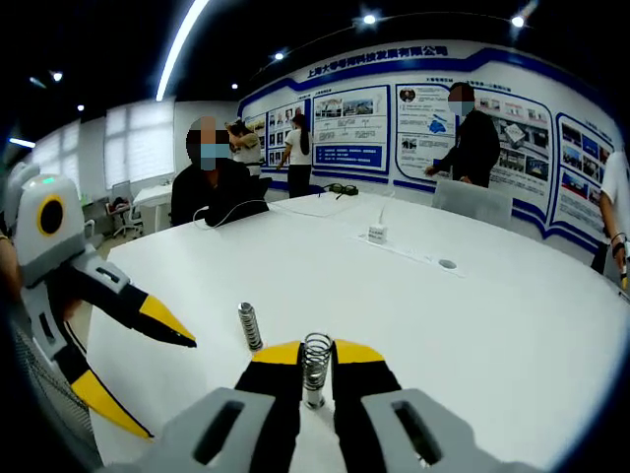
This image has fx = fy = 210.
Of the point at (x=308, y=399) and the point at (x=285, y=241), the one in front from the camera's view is the point at (x=308, y=399).
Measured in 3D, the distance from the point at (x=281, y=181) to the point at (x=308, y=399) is 365.4 centimetres.
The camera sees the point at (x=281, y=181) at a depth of 351.1 centimetres.
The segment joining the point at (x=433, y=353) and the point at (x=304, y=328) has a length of 15.2 centimetres.
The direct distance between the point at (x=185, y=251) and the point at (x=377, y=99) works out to 241.3 centimetres.
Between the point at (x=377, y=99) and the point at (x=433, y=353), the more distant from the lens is the point at (x=377, y=99).
